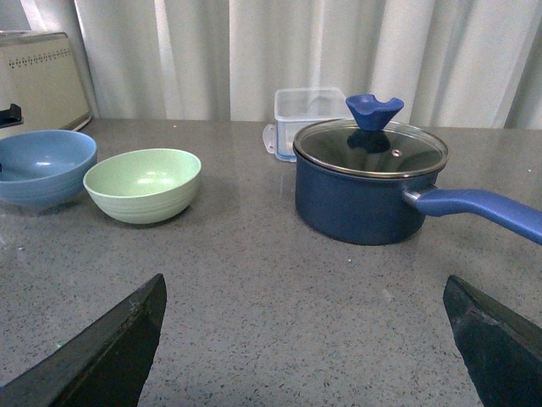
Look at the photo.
So is the dark navy pot @ <365, 182> further from the camera than 10 cm, would you say?
(a) Yes
(b) No
(a)
How much distance separates the camera from the surface at <489, 154>?
(a) 59.3 cm
(b) 112.0 cm
(a)
From this vantage point, how far off is the cream appliance @ <39, 80>?
(a) 60.3 cm
(b) 27.7 cm
(a)
Need depth of the surface at <195, 114> from the camera.
(a) 42.6 cm
(b) 75.9 cm
(b)
How far is the surface at <323, 371> from where the picture was taken?
(a) 24.0 cm
(b) 12.0 cm
(c) 48.2 cm
(d) 96.5 cm
(a)
